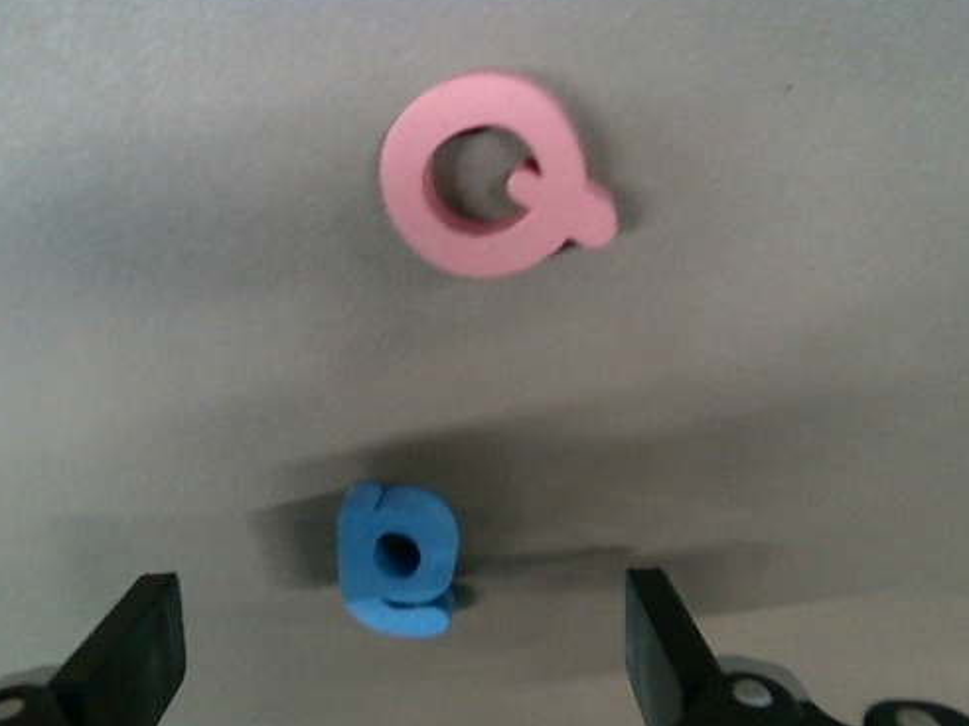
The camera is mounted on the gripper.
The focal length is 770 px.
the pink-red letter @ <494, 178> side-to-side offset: Right 1.7 centimetres.
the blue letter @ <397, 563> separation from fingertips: 1.1 centimetres.
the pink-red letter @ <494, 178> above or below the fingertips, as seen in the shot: Above.
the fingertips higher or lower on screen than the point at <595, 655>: Higher.
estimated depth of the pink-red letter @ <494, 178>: 12.8 centimetres.
